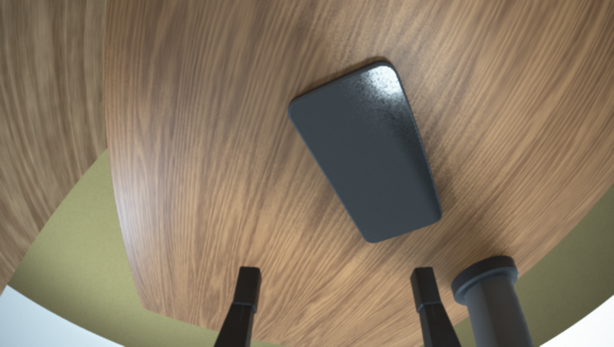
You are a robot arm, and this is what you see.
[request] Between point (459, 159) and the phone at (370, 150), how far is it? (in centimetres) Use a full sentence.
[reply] The distance of the phone at (370, 150) from point (459, 159) is about 7.6cm.
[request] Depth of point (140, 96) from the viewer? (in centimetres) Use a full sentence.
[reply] Along the camera's viewing axis, point (140, 96) is 18.7cm out.
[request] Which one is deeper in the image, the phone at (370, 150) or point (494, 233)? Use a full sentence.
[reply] From the camera's viewpoint, the farther of point (494, 233) and the phone at (370, 150) is point (494, 233).
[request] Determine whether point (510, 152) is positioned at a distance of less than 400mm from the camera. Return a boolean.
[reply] True
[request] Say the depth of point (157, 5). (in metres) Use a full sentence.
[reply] The range from the camera to point (157, 5) is 0.147m.
